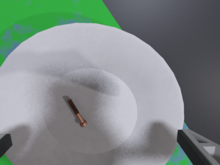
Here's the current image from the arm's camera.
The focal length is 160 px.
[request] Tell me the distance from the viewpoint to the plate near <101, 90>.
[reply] 0.126 meters.
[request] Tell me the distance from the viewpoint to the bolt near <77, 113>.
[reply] 0.126 meters.
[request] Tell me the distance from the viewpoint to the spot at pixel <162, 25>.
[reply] 0.117 meters.
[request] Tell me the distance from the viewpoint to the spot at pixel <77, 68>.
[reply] 0.120 meters.
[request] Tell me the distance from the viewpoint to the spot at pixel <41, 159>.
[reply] 0.133 meters.
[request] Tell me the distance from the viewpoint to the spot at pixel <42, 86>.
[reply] 0.122 meters.
